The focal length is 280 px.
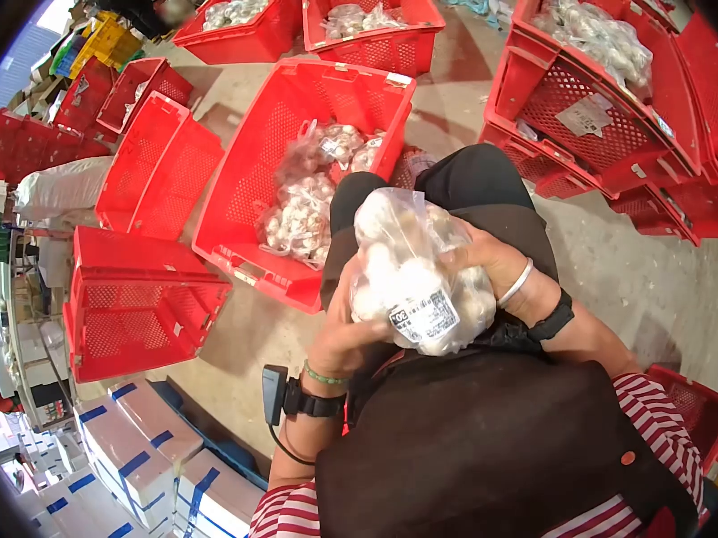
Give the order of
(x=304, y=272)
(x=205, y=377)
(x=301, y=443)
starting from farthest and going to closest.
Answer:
(x=205, y=377)
(x=304, y=272)
(x=301, y=443)

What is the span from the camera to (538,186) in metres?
0.732

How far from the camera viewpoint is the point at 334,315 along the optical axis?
284 millimetres

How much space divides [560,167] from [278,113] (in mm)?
824

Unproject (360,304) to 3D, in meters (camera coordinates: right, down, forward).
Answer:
(0.002, 0.034, 0.269)

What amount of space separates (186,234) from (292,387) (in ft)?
3.378

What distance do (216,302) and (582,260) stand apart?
1.371m

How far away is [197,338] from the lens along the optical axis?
968 millimetres

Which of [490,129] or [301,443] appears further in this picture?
[490,129]

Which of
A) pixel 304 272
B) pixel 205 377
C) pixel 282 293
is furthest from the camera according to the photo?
pixel 205 377

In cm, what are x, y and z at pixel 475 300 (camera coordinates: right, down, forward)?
(11.4, 3.0, 25.2)

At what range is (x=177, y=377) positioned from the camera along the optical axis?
1024 millimetres

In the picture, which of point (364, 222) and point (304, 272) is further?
point (304, 272)

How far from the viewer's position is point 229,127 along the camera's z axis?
0.982 metres

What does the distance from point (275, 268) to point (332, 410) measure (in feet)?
1.780

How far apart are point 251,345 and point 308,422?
0.776 meters

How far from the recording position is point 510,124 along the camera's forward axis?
502 mm

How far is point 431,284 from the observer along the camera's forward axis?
24.0cm

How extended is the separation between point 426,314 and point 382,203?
0.119 metres

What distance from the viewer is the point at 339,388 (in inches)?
11.81

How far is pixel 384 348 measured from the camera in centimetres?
36.0

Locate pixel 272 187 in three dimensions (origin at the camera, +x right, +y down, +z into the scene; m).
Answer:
(-0.299, -0.282, 0.892)
